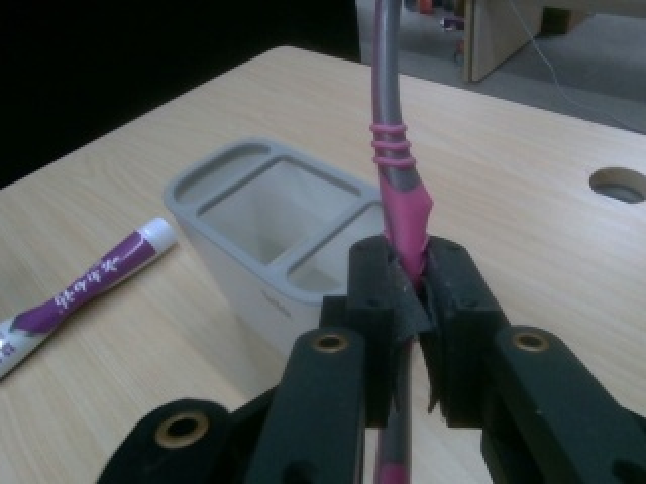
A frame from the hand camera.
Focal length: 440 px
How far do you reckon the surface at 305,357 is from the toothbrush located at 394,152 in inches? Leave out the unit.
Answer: 1.9
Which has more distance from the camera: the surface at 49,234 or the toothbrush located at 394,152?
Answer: surface at 49,234
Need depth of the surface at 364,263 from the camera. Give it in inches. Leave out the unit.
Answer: 3.6
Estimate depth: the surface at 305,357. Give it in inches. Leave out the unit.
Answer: 2.6
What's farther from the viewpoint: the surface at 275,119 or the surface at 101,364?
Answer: surface at 275,119
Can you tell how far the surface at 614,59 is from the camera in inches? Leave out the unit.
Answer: 70.6
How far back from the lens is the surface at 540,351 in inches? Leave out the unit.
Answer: 2.5
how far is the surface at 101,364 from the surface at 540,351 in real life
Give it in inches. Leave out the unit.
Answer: 13.3
